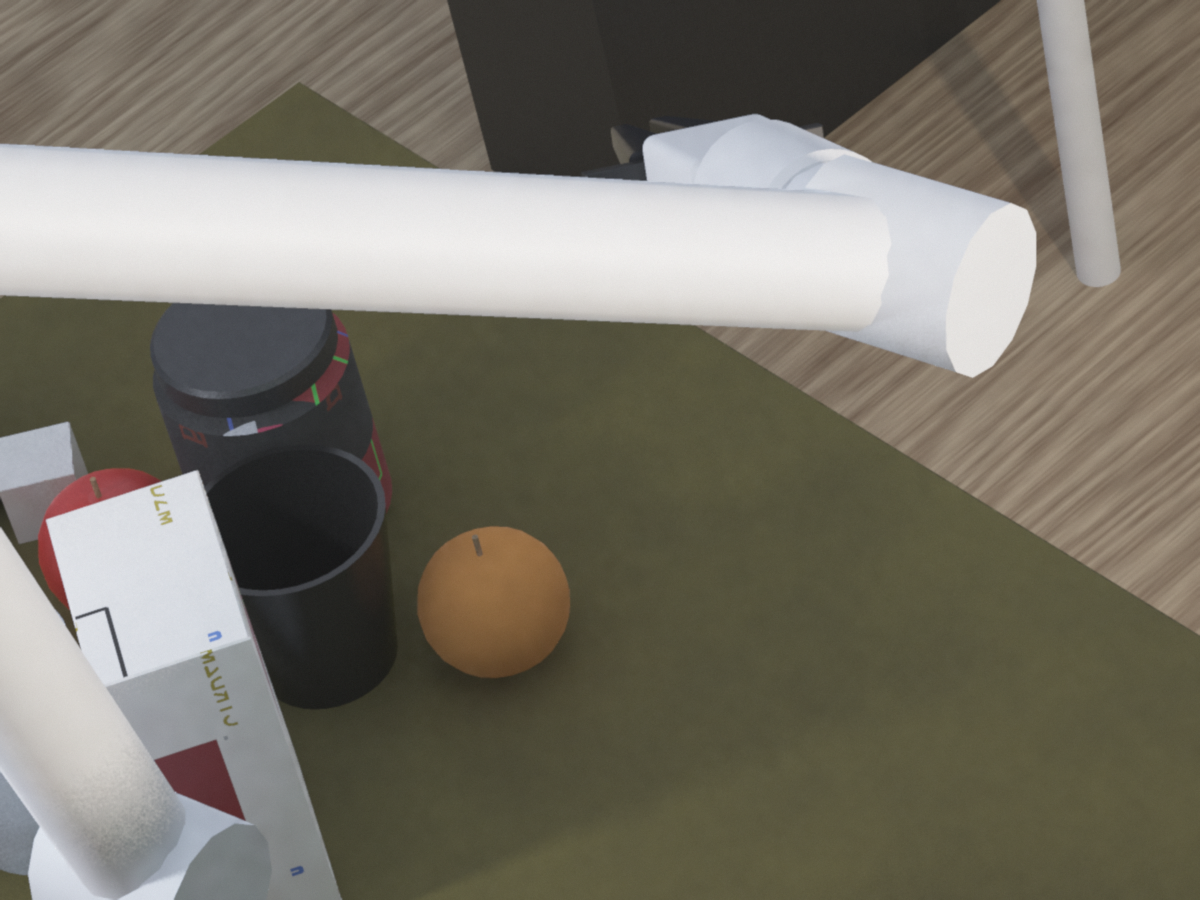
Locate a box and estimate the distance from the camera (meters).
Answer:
(190, 666), 1.677 meters

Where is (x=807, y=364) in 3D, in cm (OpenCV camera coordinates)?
(13.1, -5.4, 291.7)

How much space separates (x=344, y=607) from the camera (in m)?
1.83

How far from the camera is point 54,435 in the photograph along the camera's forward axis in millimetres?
1972

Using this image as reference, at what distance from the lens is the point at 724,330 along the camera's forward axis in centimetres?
295.2

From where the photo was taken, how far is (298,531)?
1.89m

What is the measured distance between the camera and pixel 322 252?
1.36 meters

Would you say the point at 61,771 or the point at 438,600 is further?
the point at 438,600

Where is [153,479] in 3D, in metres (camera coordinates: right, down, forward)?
(-0.186, 0.012, 1.916)

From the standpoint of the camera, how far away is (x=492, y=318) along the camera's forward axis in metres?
2.02

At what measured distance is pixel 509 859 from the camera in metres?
1.80

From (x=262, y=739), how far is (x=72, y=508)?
0.740ft

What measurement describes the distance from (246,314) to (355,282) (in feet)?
1.73

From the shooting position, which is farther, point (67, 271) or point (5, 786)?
point (5, 786)

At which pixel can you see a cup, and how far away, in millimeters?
[303,541], 1894 millimeters

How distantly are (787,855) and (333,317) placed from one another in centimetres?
29.8

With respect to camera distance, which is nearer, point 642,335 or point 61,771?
point 61,771

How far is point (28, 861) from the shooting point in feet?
6.02

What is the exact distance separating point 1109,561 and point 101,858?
1.30 m
